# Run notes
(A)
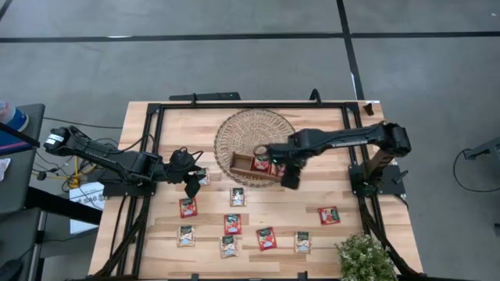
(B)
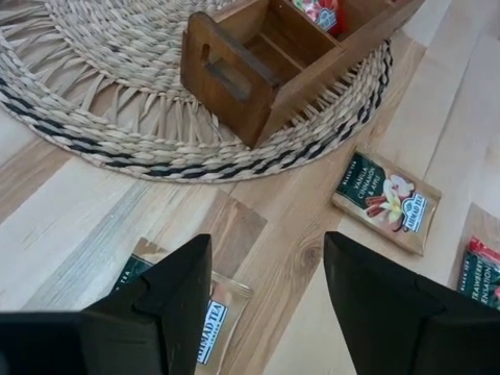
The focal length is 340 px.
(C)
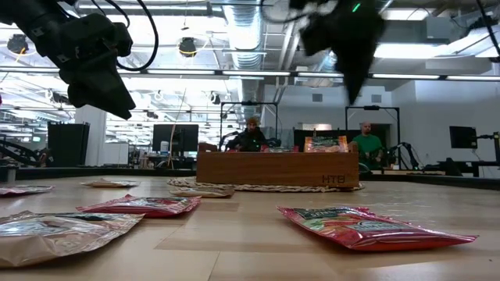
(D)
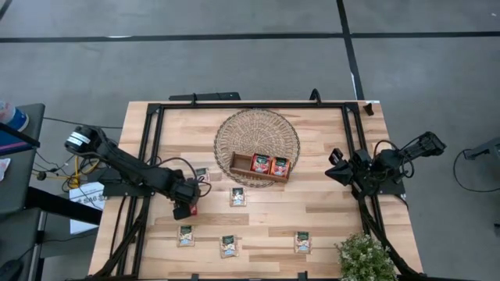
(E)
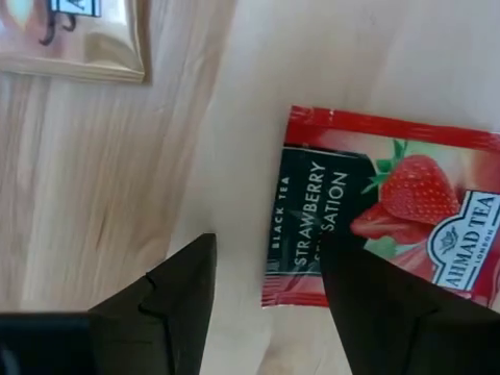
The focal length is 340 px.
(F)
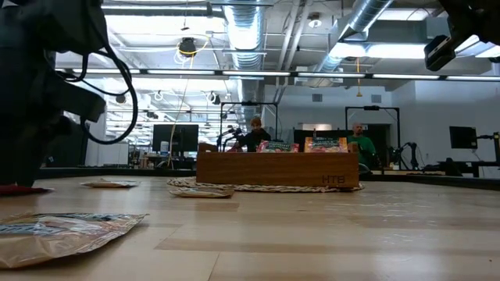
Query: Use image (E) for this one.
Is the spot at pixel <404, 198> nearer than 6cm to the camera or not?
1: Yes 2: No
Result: 2
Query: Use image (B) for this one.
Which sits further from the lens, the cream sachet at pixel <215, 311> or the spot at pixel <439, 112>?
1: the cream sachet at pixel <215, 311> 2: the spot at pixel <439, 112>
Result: 2
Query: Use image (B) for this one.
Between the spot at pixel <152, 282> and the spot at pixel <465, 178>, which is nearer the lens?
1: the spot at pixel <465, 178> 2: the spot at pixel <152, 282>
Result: 2
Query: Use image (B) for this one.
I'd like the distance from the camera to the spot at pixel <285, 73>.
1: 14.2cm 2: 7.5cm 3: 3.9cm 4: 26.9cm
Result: 4
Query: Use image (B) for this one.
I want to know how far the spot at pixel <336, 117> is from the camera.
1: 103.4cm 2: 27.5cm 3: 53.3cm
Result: 2
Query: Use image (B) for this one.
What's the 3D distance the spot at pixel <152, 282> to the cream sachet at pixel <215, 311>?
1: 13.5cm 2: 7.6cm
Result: 1
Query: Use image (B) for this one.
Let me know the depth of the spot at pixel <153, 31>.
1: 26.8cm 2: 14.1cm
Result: 1
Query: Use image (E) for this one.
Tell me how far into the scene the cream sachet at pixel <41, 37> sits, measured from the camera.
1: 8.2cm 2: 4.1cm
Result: 1
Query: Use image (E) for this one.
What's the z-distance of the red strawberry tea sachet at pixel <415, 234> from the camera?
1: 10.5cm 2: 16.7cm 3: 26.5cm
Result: 1
